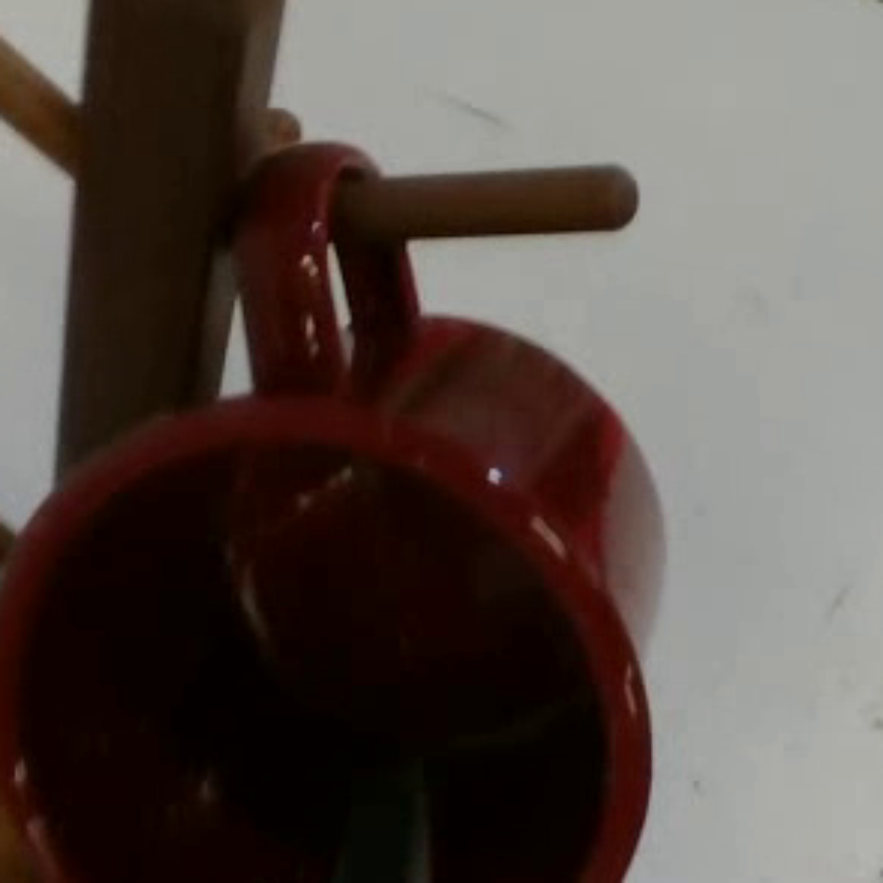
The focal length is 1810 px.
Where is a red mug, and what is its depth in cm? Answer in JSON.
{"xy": [370, 560], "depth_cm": 32.0}
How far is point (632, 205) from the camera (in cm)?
25.7
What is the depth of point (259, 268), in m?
0.267
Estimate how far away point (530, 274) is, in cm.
66.0
